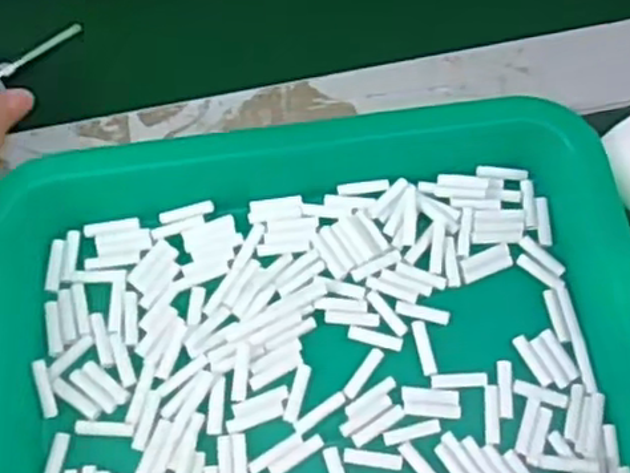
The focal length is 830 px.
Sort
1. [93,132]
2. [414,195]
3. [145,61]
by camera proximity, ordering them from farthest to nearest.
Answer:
[145,61]
[93,132]
[414,195]

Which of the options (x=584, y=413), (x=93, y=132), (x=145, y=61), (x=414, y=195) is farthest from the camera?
(x=145, y=61)

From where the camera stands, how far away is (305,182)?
36.7 centimetres

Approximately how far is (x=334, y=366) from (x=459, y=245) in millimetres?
74

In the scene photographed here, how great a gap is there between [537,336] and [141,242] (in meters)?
0.17

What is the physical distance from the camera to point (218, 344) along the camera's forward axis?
0.34 metres

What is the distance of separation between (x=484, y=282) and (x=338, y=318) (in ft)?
0.21

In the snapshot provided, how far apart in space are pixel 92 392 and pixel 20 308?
0.04 m

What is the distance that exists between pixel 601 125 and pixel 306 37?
19.0cm

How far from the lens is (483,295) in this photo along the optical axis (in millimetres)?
345

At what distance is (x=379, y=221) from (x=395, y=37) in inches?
5.93

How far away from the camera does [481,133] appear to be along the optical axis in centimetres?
35.3

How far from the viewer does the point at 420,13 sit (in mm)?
462

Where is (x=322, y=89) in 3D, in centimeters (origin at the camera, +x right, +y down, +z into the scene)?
(0.4, -7.1, 39.6)

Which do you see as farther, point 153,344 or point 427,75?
point 427,75

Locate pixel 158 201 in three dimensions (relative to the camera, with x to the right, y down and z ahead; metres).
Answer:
(-0.067, -0.016, 0.367)

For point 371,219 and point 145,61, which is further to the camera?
point 145,61

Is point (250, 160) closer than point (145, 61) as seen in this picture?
Yes

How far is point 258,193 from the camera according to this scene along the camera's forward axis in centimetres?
36.8

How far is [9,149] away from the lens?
38.7 cm

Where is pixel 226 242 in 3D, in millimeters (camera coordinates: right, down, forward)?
(-37, 2, 361)

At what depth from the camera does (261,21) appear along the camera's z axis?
47.9 centimetres

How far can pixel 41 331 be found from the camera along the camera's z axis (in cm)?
34.8
